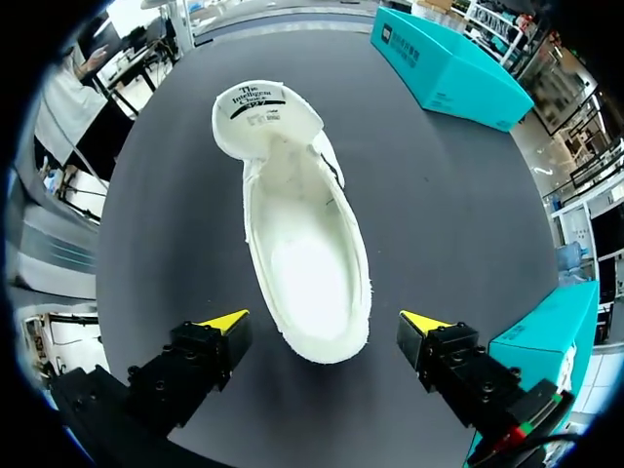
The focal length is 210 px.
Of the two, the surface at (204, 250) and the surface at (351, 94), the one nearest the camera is the surface at (204, 250).
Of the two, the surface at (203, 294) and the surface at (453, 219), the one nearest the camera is the surface at (203, 294).
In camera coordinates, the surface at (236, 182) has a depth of 240 mm.
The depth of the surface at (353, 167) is 253 mm.
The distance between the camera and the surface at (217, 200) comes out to 233 mm.
